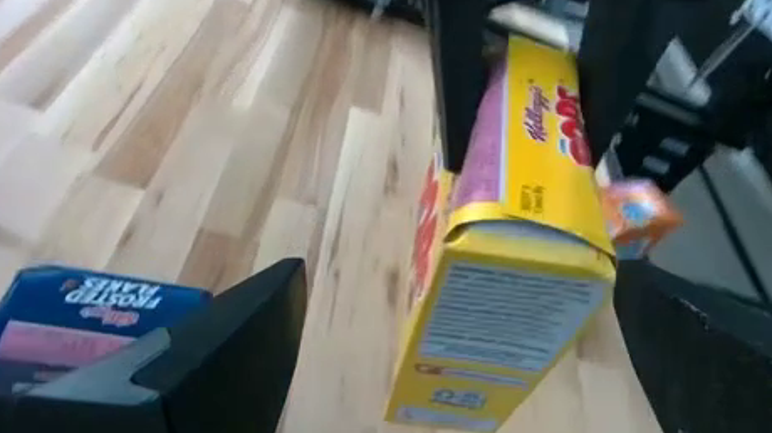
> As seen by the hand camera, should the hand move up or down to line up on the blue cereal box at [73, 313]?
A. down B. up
A.
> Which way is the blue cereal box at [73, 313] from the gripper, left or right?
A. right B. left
B.
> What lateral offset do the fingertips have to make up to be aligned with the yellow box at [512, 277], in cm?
Right by 1.1 cm
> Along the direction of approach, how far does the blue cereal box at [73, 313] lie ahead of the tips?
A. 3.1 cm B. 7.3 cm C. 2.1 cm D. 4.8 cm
B.
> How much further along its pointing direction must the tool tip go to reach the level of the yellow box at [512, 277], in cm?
1.0 cm
